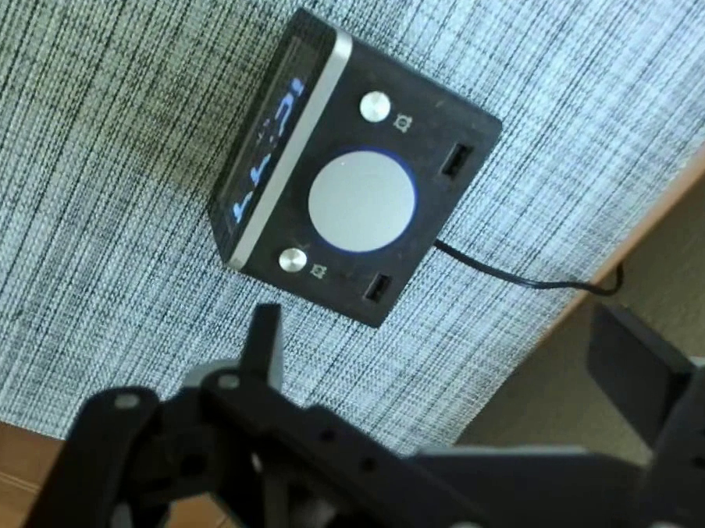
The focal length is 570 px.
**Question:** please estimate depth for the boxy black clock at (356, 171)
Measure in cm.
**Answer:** Approximately 20.7 centimeters.

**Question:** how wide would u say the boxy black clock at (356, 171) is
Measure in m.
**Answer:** That'd be about 0.093 meters.

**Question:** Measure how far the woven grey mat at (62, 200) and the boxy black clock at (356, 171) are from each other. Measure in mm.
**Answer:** Somewhere around 147 millimeters.

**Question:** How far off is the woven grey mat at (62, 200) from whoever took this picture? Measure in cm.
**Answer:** Close to 26.6 centimeters.

